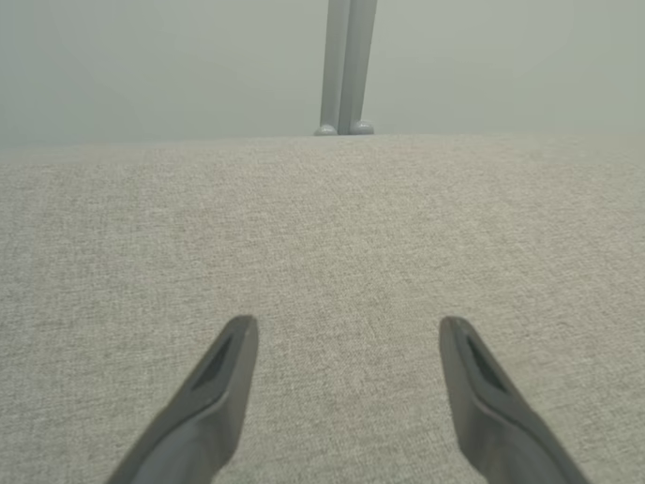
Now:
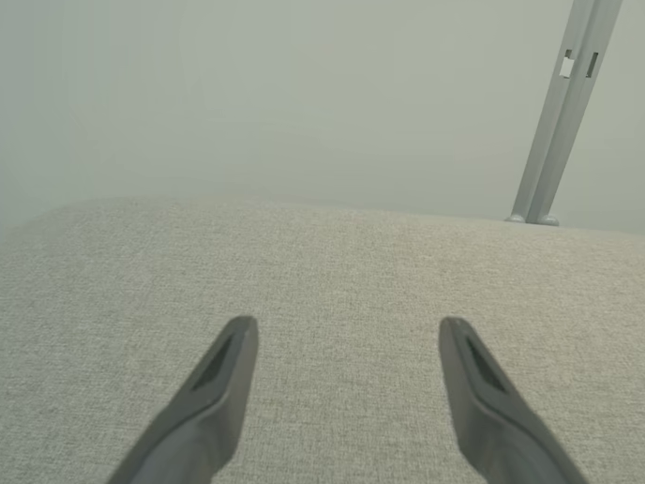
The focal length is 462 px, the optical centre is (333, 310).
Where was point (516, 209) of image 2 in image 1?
[324, 119]
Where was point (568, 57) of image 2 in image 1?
out of view
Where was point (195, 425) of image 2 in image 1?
on the gripper
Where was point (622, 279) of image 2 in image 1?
[427, 195]
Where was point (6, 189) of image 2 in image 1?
out of view
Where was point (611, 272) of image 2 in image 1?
[414, 187]
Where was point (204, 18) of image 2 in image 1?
out of view
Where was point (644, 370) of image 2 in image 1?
hidden
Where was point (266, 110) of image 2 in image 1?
out of view
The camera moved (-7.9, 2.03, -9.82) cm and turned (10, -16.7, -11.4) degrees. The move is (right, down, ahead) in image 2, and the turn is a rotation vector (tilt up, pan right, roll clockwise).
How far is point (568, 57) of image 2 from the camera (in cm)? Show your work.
Match in image 1: out of view, so can't triangulate
Estimated depth ≈ 61.4 cm
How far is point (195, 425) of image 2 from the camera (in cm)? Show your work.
Match in image 1: it moves with the camera, so can't triangulate
Estimated depth ≈ 7.9 cm
